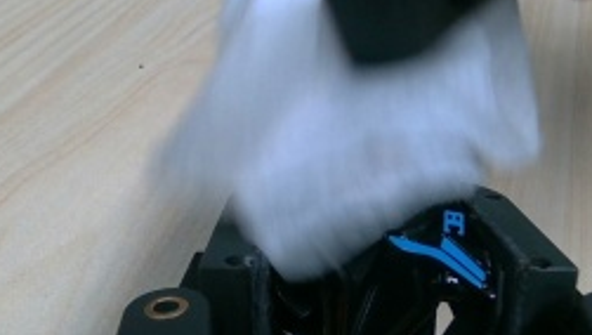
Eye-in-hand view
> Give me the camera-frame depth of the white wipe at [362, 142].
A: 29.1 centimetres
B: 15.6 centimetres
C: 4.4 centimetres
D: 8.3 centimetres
D
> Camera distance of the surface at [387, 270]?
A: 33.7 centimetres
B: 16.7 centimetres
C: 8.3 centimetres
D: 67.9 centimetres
C
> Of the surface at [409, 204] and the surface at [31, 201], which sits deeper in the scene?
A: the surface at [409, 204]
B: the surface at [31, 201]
B
